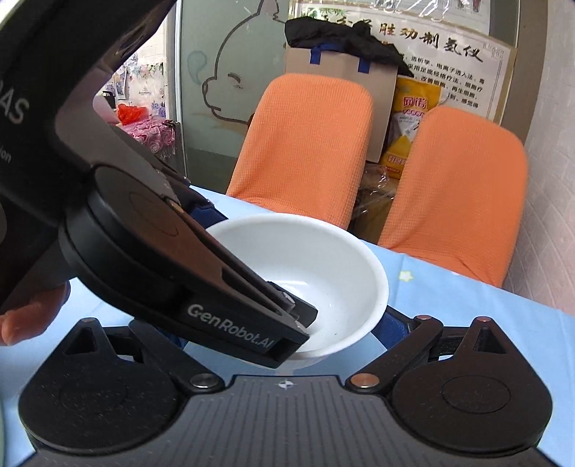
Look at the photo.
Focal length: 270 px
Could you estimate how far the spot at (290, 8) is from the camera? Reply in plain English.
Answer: Close to 35 inches.
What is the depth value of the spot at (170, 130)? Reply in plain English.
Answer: 58 inches, roughly.
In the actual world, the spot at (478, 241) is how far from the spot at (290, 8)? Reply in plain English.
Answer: About 46 inches, straight-line.
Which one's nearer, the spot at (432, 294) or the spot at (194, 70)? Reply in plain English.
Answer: The spot at (432, 294) sits closer.
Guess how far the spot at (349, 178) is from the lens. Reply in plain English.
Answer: About 26 inches from the camera.
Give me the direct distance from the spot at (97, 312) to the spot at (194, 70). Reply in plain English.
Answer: Straight line: 61 inches.
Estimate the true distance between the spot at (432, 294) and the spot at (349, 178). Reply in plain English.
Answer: Looks like 18 inches.
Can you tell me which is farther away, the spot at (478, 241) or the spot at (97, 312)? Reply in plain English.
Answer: Probably the spot at (478, 241).
